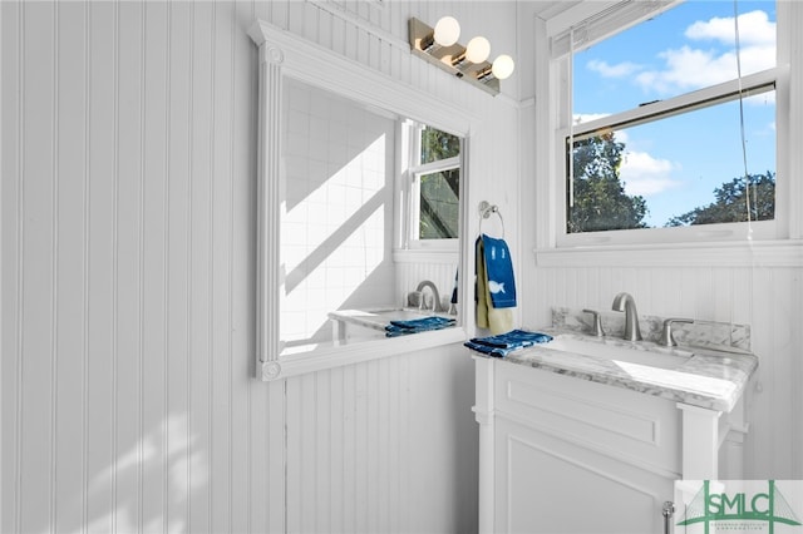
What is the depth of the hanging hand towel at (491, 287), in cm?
154.0
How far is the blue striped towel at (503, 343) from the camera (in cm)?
134.8
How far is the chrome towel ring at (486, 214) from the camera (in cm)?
160.2
